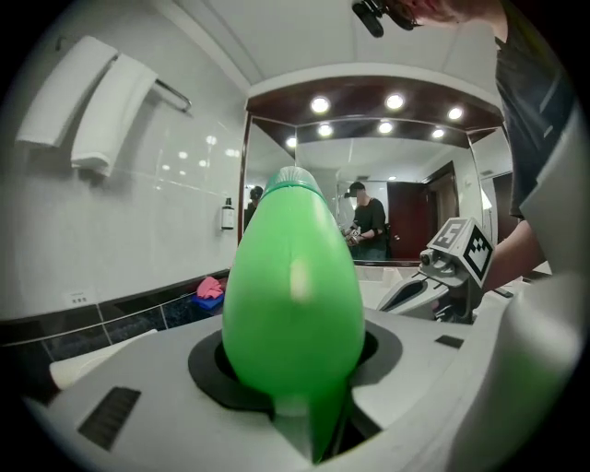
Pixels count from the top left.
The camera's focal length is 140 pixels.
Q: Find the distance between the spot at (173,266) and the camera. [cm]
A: 45 centimeters.
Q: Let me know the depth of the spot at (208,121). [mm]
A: 530 millimeters.
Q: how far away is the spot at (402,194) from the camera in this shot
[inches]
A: 62 inches.
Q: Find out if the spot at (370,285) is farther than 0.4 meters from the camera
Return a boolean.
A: True
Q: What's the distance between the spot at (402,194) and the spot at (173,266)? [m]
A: 2.37 meters.
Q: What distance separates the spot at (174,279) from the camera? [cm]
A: 45 centimeters.
